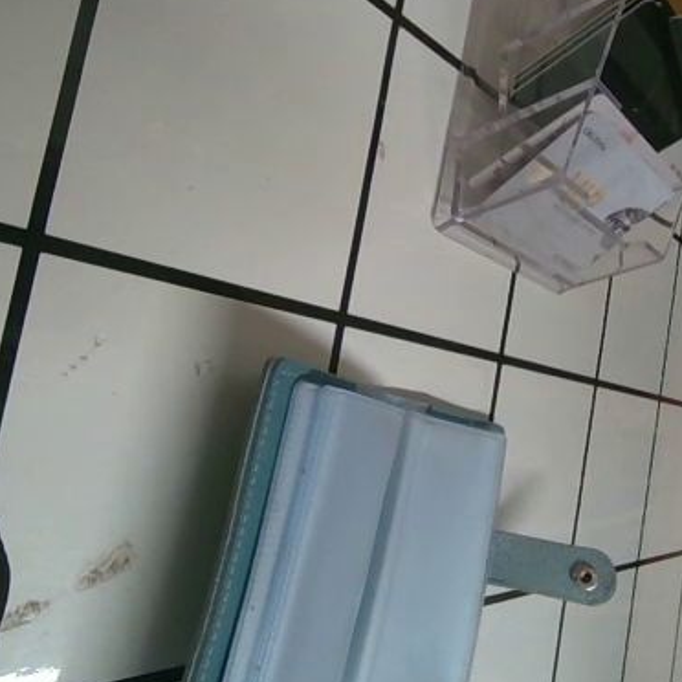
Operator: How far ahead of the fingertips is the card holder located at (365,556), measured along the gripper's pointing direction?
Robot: about 3.5 inches
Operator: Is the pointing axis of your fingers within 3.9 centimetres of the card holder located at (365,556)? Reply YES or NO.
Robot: NO
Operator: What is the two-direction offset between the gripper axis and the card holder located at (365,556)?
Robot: 0.2 inches to the right and 3.8 inches down
